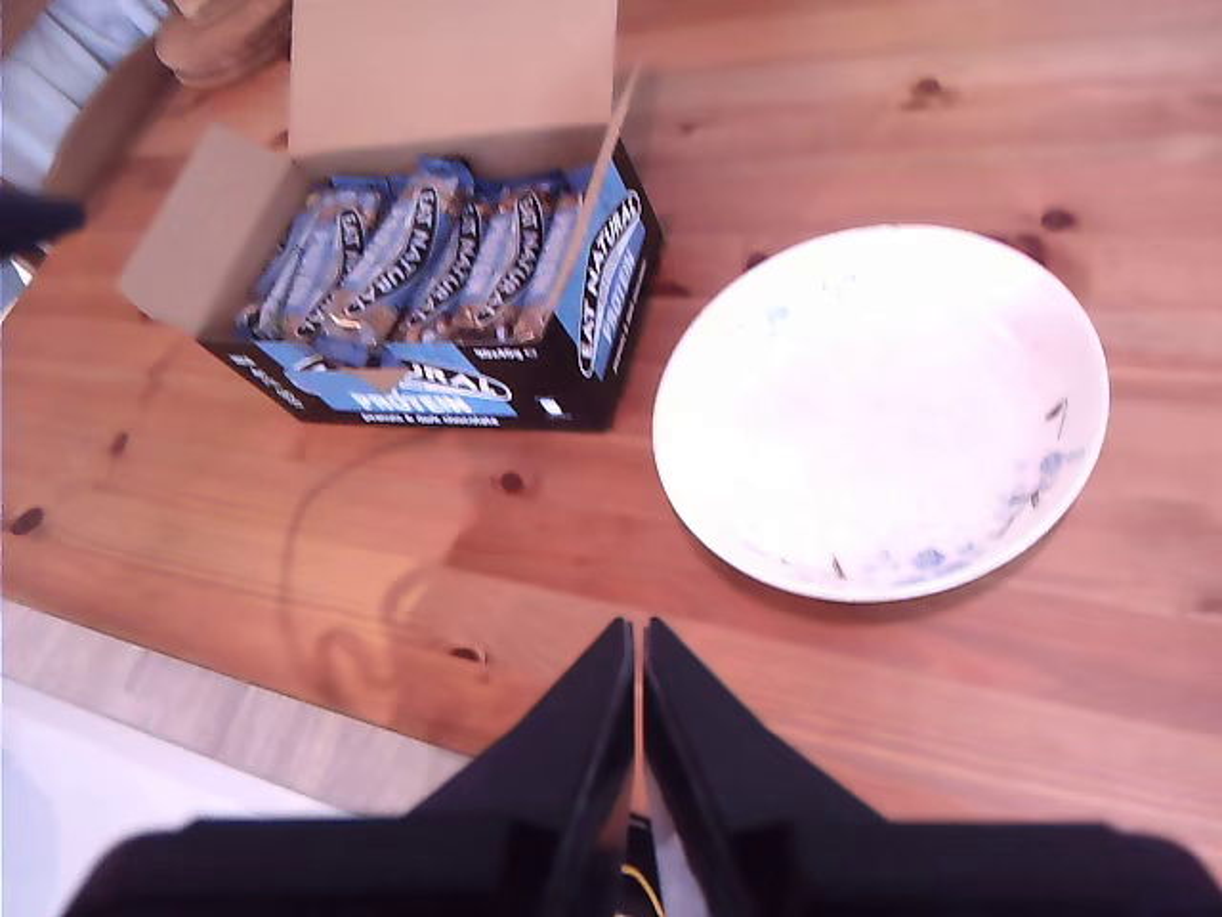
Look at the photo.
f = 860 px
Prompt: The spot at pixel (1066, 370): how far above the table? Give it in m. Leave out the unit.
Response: 0.025

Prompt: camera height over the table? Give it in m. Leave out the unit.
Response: 0.372

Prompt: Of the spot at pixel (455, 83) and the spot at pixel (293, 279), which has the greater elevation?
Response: spot at pixel (455, 83)

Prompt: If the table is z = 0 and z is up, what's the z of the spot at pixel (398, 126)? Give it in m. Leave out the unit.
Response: 0.097

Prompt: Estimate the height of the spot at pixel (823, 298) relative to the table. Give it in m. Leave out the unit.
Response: 0.018

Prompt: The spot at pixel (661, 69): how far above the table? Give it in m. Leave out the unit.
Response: 0.000

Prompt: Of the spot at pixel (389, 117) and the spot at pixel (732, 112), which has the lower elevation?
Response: spot at pixel (732, 112)

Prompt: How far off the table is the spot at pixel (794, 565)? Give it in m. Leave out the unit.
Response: 0.016

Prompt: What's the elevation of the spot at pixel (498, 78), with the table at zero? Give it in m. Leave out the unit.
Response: 0.105

